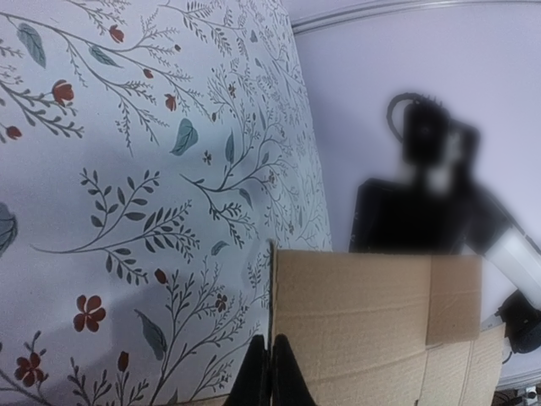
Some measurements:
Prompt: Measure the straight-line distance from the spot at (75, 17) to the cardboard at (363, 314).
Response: about 19.3 cm

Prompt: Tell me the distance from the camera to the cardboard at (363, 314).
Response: about 11.4 cm

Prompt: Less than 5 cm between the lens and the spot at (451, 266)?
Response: no

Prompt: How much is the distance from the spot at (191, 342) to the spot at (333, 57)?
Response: about 66.4 cm

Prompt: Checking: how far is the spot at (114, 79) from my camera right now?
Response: about 12.5 cm

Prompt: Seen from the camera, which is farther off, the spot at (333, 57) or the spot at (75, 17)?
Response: the spot at (333, 57)

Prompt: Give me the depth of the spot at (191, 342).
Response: about 15.2 cm

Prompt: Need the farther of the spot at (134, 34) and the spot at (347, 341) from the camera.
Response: the spot at (134, 34)

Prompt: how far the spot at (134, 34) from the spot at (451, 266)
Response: about 21.9 cm

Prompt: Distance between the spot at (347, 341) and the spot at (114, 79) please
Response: about 16.5 cm

